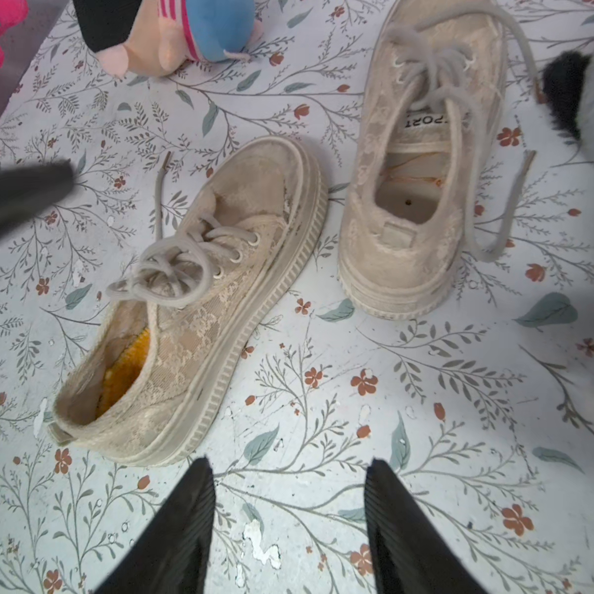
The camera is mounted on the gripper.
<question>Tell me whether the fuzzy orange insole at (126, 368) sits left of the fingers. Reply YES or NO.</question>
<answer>YES.</answer>
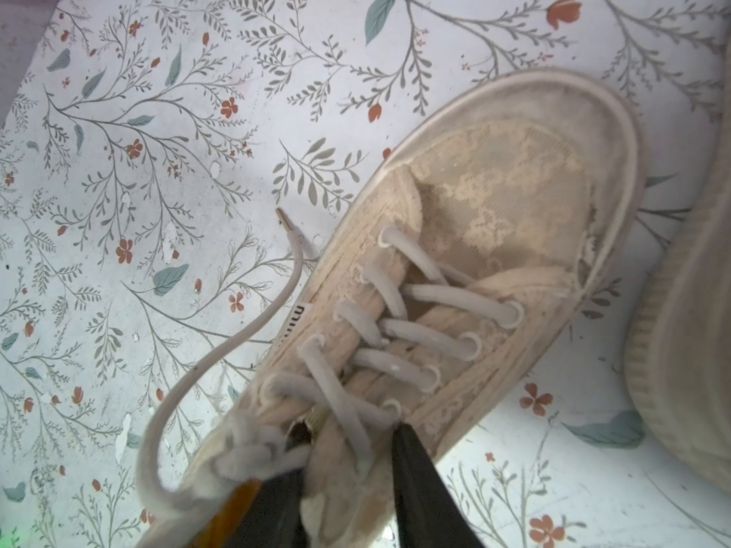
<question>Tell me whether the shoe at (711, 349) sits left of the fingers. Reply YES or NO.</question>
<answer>NO.</answer>
